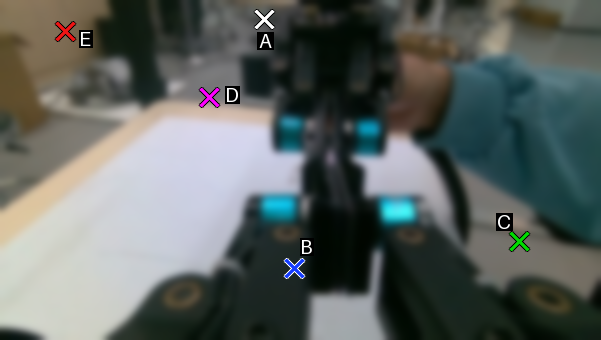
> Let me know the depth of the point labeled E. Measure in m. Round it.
Around 2.4m.
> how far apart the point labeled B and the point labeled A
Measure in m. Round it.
Looks like 4.9m.
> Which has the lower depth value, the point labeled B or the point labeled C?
The point labeled B, I think.
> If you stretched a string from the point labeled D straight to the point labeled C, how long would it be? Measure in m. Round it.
About 2.0m.
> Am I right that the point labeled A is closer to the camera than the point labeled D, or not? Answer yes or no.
No
